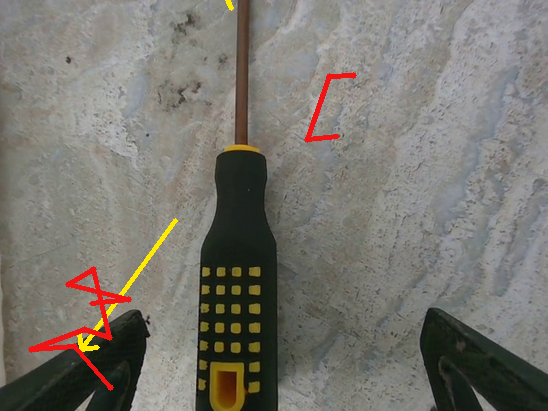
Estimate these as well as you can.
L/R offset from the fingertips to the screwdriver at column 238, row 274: 0.014 m left
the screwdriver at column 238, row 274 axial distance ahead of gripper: 0.014 m
